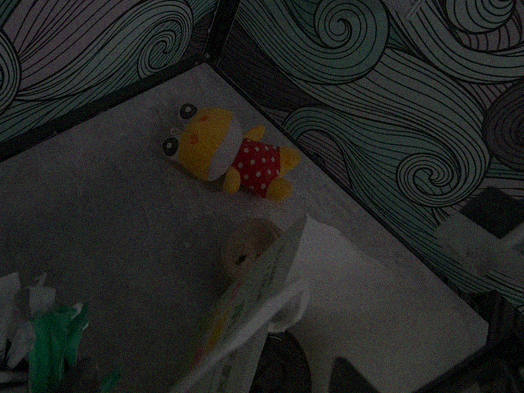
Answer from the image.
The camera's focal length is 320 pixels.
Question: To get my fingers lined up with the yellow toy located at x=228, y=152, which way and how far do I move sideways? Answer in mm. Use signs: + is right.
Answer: 28

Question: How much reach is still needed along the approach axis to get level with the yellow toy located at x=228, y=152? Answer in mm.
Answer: 403

